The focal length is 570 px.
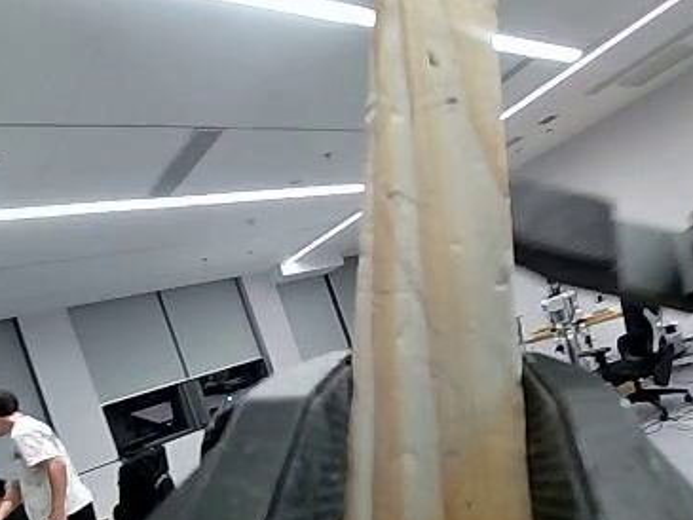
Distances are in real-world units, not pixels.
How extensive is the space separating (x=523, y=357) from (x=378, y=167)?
41 mm

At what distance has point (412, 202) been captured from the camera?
99mm

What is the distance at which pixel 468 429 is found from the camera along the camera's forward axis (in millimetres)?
82

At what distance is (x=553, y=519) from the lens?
65 mm

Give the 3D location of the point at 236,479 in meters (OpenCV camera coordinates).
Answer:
(-0.012, 0.024, 0.063)

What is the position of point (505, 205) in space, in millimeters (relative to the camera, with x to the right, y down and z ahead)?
(27, -9, 97)

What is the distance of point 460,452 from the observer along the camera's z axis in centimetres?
8.1

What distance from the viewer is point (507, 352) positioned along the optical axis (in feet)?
0.283

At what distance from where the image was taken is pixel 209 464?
66 mm

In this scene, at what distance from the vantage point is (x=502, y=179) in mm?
99

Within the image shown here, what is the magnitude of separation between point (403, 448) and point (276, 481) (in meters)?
0.027

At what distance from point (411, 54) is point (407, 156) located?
0.022m

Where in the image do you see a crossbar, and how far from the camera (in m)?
[433, 177], 0.101 m

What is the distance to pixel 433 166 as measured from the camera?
0.333ft
